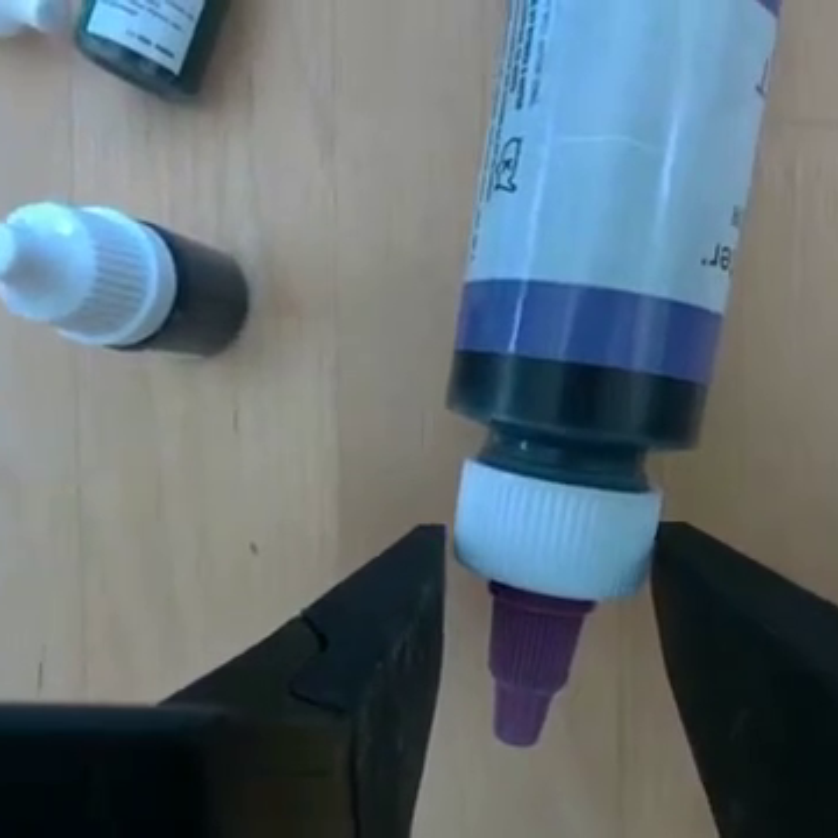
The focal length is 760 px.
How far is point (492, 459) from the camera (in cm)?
9.3
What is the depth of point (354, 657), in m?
0.066
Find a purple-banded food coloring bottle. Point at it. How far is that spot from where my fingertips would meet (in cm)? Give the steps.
Where the fingertips would meet: pixel (530, 559), depth ≈ 11.0 cm
Purple-banded food coloring bottle: pixel (631, 82), depth ≈ 8.3 cm
Forward = object depth − fingertip depth = 8.3 − 11.0 = -2.7 cm
Right of the fingertips ≈ 0.9 cm
Down from the fingertips ≈ -5.7 cm
Total distance = √(forward² + right² + down²) = √((-2.7)² + 0.9² + (-5.7)²) = 6.4 cm
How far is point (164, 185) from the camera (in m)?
0.126
